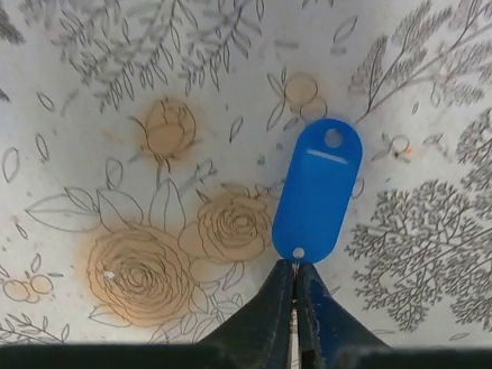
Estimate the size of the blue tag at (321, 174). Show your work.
True size ≈ 4.8 cm
Endpoints: (296, 259), (338, 120)
Apparent size = √((338 - 296)² + (259 - 120)²) = 145 px
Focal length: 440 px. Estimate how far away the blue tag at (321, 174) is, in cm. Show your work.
Distance from the camera = focal length · true size / apparent size = 440 · 4.8 / 145 = 14.6 cm
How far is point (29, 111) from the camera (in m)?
0.139
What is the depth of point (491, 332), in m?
0.170
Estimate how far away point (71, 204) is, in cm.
15.1
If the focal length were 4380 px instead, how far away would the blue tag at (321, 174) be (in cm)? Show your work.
Distance from the camera = focal length · true size / apparent size = 4380 · 4.8 / 145 = 145.0 cm
